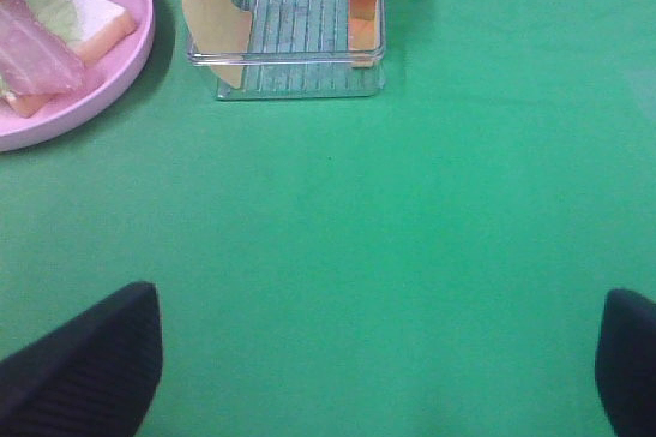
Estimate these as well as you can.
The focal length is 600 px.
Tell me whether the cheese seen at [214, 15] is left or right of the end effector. Left
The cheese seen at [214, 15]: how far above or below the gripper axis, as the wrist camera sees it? 2.5 centimetres up
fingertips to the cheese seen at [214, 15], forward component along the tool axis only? 33.5 centimetres
